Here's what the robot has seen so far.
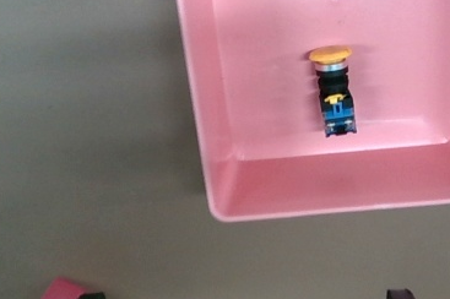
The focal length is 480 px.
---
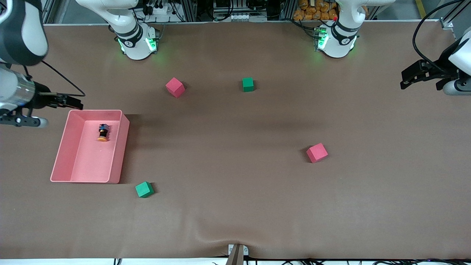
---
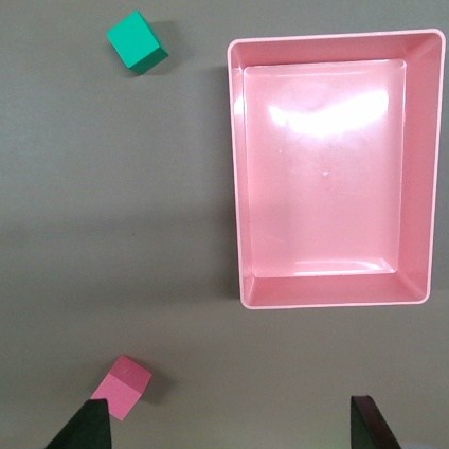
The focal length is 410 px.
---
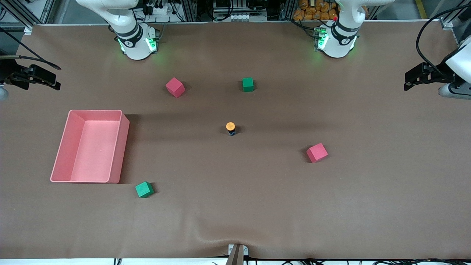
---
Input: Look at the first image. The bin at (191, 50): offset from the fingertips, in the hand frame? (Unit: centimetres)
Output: Left: 5.1cm, then up: 9.3cm, then forward: 19.8cm
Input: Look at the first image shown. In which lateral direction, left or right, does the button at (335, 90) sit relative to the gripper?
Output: Right
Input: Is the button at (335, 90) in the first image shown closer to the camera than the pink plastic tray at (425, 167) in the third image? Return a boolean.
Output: True
